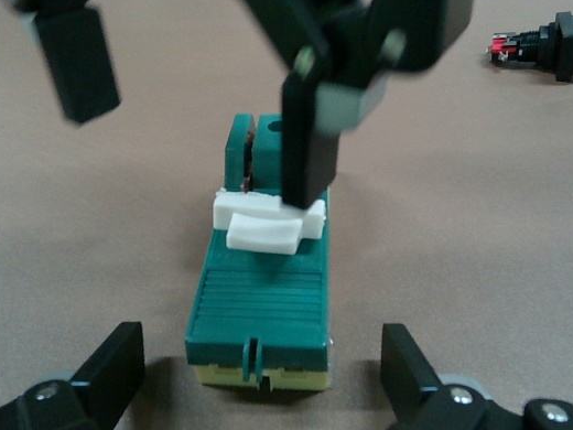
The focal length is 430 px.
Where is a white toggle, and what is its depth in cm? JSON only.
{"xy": [268, 225], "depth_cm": 14.1}
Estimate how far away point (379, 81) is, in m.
0.113
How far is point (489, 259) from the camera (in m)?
0.183
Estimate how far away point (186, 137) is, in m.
0.264
